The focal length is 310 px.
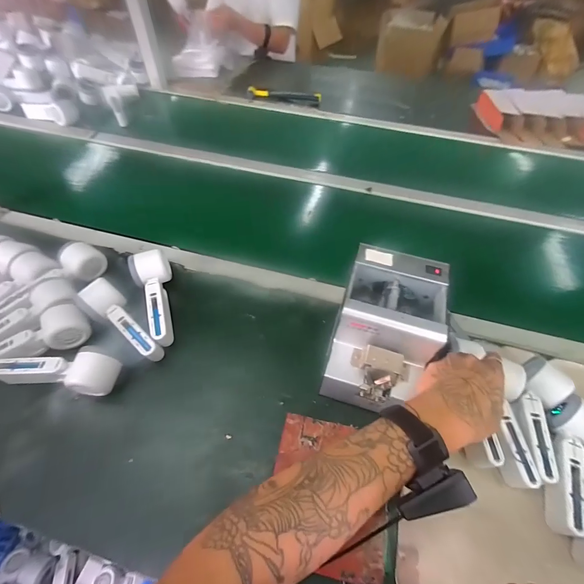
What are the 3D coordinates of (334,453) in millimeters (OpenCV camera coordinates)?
(40, 152, 289)

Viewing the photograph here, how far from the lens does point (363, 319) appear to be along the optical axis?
368mm

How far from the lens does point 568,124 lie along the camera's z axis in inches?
36.22

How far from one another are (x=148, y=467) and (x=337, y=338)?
35.1 cm

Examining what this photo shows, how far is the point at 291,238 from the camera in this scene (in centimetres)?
167.3

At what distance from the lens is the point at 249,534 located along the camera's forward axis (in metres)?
0.239

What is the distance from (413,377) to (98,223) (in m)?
1.248

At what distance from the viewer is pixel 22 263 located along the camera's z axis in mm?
504

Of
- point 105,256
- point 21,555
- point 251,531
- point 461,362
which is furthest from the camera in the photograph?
point 21,555

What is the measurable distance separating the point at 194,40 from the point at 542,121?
122.6 centimetres

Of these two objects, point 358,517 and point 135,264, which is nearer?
point 358,517

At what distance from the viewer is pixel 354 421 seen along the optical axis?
42.4 cm

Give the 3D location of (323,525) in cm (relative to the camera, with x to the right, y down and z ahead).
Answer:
(2.6, 18.9, 25.0)

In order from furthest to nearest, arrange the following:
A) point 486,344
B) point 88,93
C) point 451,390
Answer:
point 88,93 → point 486,344 → point 451,390

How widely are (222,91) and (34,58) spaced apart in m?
0.537

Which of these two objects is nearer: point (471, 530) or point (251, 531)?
point (251, 531)

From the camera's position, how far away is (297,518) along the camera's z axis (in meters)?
0.247

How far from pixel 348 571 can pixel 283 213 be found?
1.422m

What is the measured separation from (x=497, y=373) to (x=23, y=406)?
0.628 meters

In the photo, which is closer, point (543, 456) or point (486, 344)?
point (543, 456)

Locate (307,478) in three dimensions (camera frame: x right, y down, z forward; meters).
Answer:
(0.014, 0.165, 0.272)

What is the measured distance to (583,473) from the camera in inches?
14.23

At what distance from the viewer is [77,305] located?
463mm
